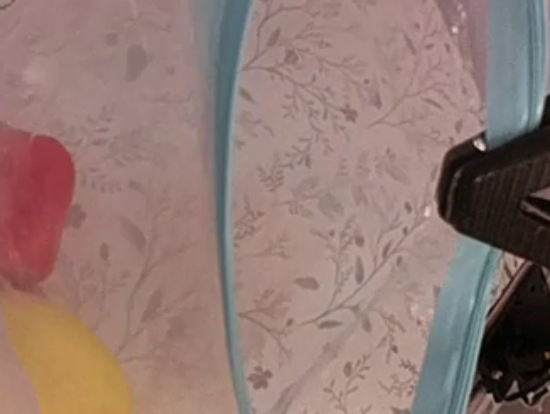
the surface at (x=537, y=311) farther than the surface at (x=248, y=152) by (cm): 15
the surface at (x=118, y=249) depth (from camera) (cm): 34
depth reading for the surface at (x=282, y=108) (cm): 46
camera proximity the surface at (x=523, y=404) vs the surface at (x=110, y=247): surface at (x=110, y=247)
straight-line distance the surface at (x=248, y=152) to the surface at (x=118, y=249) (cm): 13
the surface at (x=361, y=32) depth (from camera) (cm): 56
